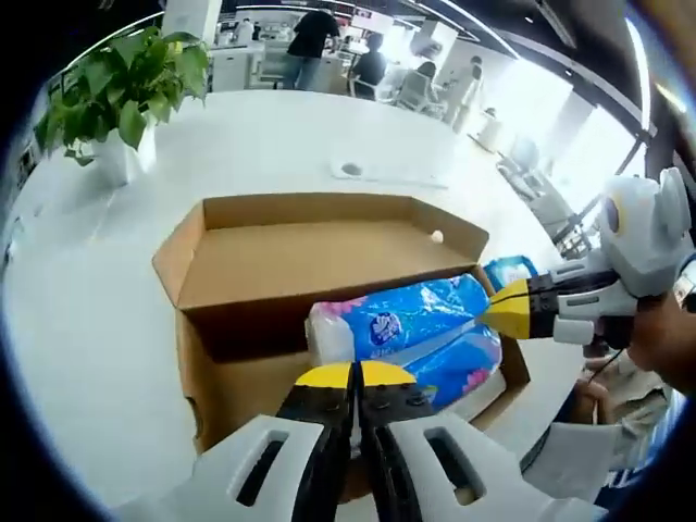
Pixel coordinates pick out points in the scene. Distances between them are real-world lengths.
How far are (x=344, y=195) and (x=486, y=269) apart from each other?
242 mm

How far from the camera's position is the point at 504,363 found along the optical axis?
194 millimetres

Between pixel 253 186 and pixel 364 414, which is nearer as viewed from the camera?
pixel 364 414

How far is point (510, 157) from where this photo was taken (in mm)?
2000

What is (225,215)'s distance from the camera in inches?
9.52

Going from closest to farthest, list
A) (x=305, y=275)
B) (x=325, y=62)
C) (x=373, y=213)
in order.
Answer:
(x=305, y=275) < (x=373, y=213) < (x=325, y=62)

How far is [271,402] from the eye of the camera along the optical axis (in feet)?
0.571

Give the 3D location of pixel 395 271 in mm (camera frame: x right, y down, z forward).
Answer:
(34, 11, 202)

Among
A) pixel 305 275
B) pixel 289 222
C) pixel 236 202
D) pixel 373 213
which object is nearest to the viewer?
pixel 305 275

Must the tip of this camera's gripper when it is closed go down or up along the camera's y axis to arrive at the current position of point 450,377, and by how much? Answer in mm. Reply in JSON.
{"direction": "down", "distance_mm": 21}

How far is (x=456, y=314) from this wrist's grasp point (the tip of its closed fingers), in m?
0.072

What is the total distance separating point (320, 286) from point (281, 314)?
0.040 meters

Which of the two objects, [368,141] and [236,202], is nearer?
[236,202]

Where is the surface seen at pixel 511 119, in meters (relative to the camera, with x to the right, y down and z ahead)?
(3.048, -2.749, 3.102)

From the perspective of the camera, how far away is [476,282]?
0.559 ft

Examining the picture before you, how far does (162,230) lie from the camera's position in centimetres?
23.8

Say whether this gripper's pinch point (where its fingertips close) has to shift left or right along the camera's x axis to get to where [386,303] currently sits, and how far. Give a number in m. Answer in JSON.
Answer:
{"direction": "right", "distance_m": 0.020}

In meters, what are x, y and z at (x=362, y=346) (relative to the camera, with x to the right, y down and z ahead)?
(0.003, 0.046, 0.114)

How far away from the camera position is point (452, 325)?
135 mm

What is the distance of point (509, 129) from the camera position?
123.69 inches

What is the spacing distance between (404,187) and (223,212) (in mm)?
341

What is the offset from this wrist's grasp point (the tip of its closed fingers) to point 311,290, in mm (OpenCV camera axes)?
(-30, -28, 39)

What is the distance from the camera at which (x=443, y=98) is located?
257.9cm

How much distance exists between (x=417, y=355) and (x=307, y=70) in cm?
286.8

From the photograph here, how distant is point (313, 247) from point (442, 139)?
78.5 centimetres

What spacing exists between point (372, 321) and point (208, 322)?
4.86 inches

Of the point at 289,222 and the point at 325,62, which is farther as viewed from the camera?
the point at 325,62
